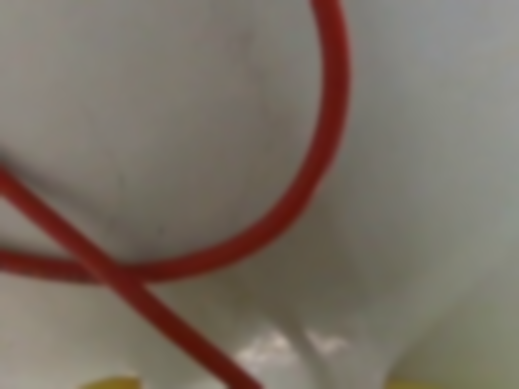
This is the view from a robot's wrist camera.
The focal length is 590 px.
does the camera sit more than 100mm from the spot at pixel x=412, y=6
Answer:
No.
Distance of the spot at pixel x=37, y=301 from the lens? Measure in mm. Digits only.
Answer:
94
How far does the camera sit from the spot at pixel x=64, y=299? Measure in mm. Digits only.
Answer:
93
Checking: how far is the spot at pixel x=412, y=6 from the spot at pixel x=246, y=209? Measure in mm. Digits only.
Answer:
34
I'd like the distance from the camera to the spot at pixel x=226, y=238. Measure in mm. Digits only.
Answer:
84
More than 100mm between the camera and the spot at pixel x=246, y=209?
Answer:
No.
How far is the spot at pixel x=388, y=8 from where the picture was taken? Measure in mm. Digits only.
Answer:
70
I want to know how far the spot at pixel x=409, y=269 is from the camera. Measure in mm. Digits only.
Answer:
82
